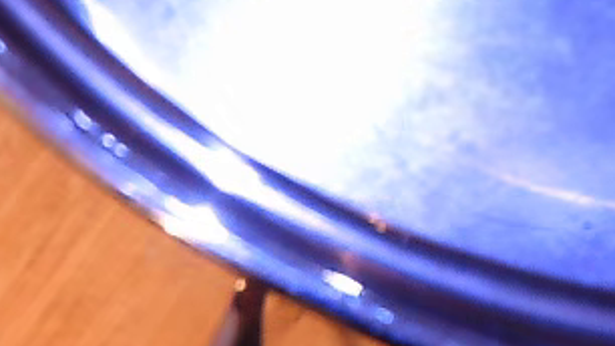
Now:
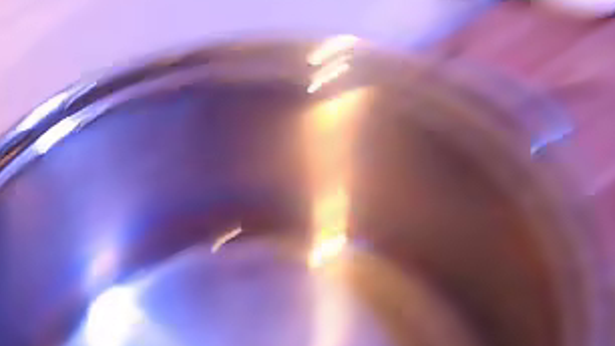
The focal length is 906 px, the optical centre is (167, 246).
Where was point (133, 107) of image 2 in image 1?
out of view
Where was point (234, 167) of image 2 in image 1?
out of view
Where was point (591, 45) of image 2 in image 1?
out of view
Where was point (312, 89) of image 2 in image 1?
out of view
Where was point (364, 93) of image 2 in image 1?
out of view
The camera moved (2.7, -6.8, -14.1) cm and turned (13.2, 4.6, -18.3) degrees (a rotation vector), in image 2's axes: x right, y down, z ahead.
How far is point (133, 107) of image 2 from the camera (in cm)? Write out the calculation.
Same point in image 1: out of view, so can't triangulate
Estimated depth ≈ 36.3 cm
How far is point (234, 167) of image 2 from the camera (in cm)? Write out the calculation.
Same point in image 1: out of view, so can't triangulate
Estimated depth ≈ 39.3 cm
